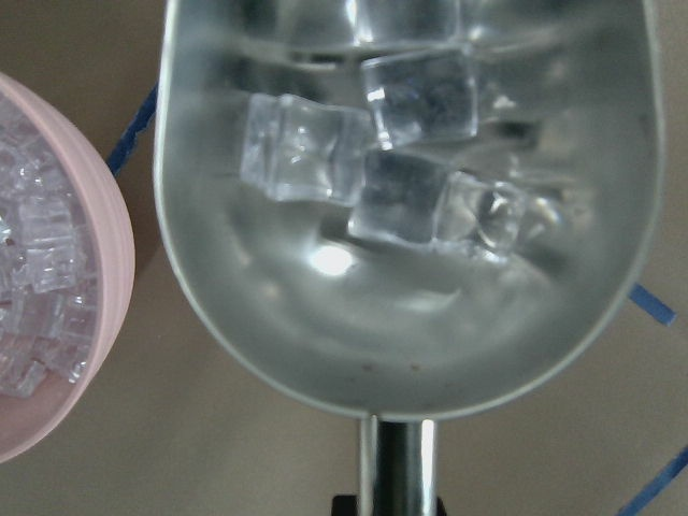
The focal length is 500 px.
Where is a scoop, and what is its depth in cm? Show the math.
Location: (390, 335)
Endpoints: (170, 257), (644, 257)
Span in pixels = 644 - 170 = 474 px
Actual span ~ 11.0 cm
Distance = focal length * actual span / span in pixels = 500 * 11.0 / 474 = 11.6 cm
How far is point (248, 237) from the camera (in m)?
0.11
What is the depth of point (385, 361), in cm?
9.9
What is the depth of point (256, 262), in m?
0.11
